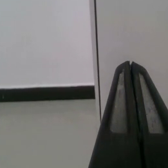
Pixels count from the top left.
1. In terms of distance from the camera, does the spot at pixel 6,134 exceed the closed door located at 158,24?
yes
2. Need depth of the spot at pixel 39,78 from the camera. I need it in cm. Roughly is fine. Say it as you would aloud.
eighty-three centimetres
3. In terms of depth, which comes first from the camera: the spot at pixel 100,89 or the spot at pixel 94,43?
the spot at pixel 94,43
